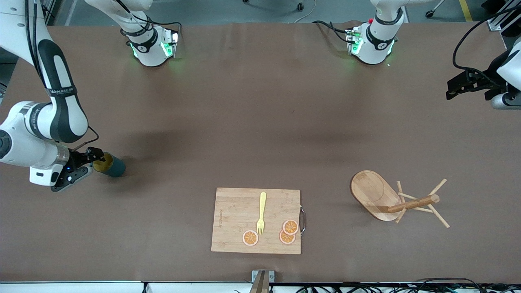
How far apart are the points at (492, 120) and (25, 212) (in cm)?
196.5
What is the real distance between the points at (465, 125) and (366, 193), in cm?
55.4
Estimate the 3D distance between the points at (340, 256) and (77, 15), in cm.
298.0
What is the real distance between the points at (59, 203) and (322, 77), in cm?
123.9
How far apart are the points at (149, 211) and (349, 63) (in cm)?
110.3
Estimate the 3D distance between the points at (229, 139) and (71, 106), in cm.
58.2
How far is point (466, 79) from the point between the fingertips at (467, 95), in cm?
11.8
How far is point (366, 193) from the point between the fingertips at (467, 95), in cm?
51.0
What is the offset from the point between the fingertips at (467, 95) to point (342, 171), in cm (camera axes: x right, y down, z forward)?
-17.1, 22.4, 44.1
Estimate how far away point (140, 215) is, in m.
1.049
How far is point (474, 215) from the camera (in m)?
1.020
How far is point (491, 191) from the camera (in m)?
1.052
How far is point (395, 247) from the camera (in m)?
0.990
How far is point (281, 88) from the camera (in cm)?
123.4
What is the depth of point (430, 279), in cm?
94.7
